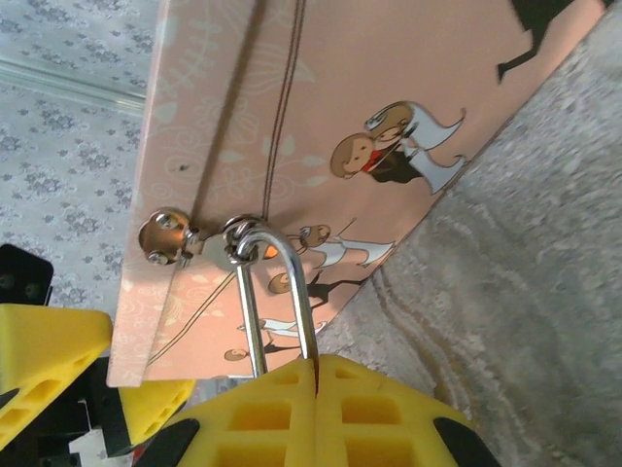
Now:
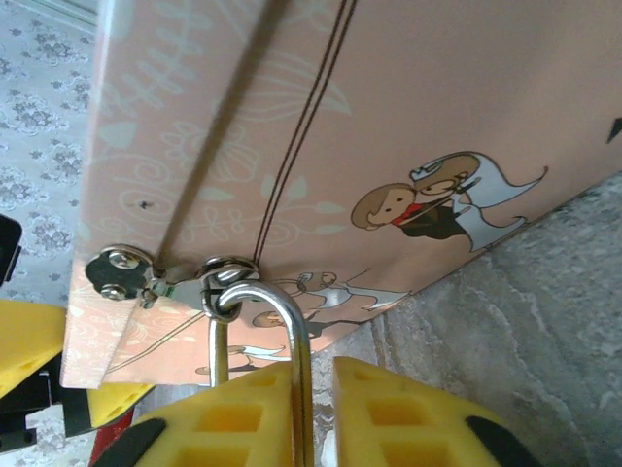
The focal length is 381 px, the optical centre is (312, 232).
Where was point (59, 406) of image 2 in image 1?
[98, 430]
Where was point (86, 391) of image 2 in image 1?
[123, 404]
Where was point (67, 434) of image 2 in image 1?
[108, 454]
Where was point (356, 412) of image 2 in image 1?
on the gripper
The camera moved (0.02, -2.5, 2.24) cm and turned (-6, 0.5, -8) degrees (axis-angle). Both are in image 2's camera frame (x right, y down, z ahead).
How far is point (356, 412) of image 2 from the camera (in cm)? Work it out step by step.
In image 1: it moves with the camera, so can't triangulate
Depth by eye ≈ 6.6 cm
